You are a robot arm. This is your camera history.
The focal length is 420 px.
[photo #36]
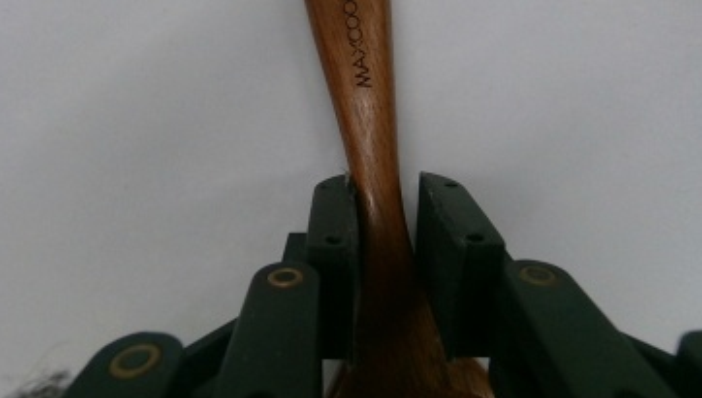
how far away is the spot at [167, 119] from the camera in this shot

Roughly 114 millimetres.

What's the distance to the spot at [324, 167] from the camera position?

About 114 millimetres.

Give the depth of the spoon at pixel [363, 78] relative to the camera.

The spoon at pixel [363, 78] sits about 89 millimetres away.

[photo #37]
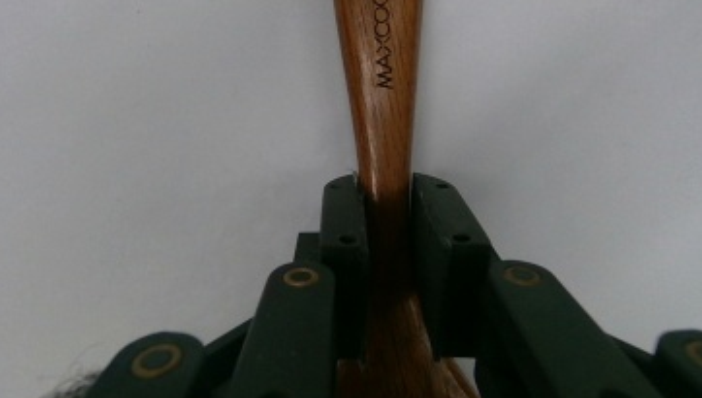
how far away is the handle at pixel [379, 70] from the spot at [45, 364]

roughly 119 millimetres

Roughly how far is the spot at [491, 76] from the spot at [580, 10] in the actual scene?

Around 29 millimetres.

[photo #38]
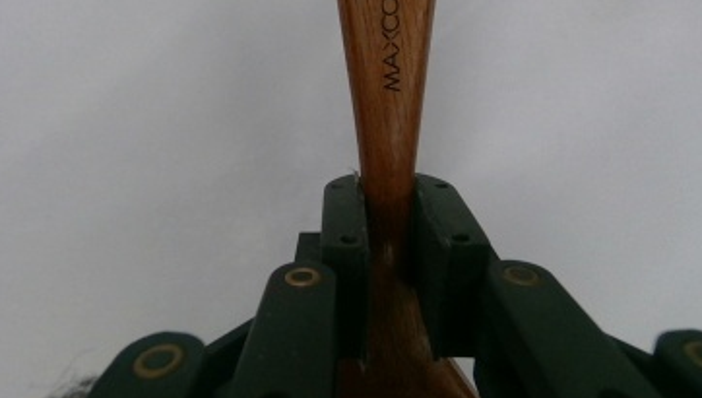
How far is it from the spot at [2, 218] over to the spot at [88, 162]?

Approximately 34 millimetres.

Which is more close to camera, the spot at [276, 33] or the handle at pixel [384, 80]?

The handle at pixel [384, 80] is the nearer one.

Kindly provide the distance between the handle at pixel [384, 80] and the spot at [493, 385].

Looks like 61 millimetres.

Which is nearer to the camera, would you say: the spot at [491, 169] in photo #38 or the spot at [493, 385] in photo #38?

The spot at [493, 385] in photo #38 is closer.

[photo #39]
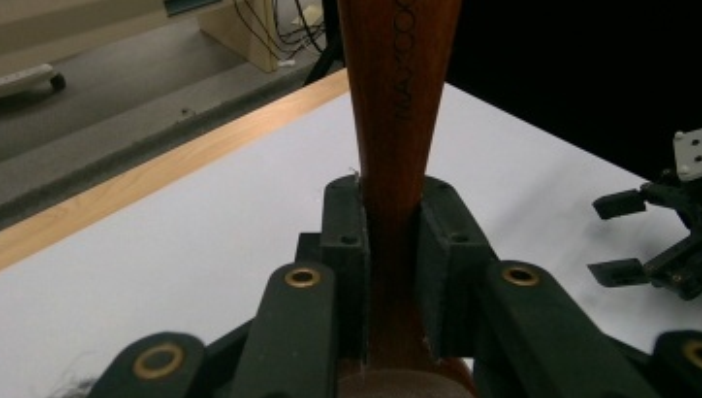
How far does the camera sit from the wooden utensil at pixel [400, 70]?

The camera is 72 millimetres from the wooden utensil at pixel [400, 70].

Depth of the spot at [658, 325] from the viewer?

Approximately 365 millimetres.

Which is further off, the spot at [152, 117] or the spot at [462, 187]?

The spot at [152, 117] is more distant.

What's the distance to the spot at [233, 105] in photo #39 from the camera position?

About 1605 millimetres from the camera.

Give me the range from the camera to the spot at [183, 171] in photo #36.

It's roughly 113 millimetres from the lens.

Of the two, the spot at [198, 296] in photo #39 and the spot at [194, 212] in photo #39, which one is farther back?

The spot at [194, 212] in photo #39 sits farther back.

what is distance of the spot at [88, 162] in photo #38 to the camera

Somewhere near 143 millimetres.

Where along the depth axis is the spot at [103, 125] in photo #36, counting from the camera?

Maybe 114 millimetres.

